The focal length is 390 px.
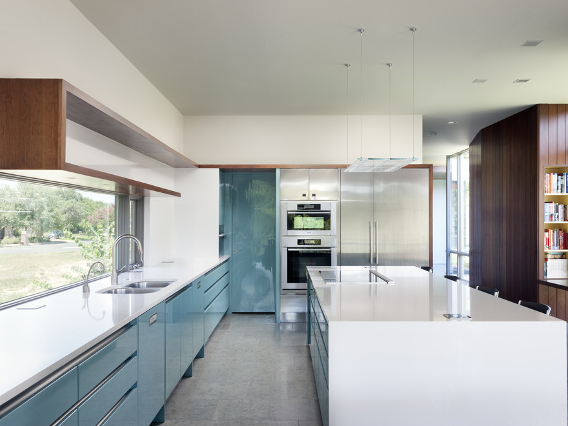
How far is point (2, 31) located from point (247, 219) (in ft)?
13.2

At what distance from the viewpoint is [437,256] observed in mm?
12519

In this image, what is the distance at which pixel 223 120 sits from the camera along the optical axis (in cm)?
557

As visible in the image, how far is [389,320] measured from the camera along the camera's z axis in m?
2.05

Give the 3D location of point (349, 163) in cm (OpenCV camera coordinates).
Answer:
(92, -70, 543)

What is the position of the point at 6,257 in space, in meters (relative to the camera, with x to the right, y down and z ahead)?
(-1.58, 0.25, 2.21)

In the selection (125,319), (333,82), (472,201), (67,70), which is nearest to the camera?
(125,319)

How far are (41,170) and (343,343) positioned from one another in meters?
1.75

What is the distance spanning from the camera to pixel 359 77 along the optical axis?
4.07 meters

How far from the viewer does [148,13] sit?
279 cm

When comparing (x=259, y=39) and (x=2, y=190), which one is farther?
(x=259, y=39)

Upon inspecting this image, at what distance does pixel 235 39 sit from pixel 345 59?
1052 mm

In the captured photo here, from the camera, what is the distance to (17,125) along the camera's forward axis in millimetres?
1909

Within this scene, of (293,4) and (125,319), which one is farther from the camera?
(293,4)

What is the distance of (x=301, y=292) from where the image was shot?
5229 mm

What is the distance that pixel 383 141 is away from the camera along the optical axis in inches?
215

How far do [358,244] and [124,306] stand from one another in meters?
3.47

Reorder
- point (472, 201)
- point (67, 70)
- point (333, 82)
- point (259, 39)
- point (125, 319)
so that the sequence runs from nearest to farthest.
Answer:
point (125, 319)
point (67, 70)
point (259, 39)
point (333, 82)
point (472, 201)

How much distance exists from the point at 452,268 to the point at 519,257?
12.1 feet

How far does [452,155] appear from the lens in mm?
8811

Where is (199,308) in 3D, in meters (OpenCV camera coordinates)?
(-0.80, 0.91, 3.68)

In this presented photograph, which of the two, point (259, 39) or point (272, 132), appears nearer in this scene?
point (259, 39)

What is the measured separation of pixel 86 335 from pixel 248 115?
4.32 metres
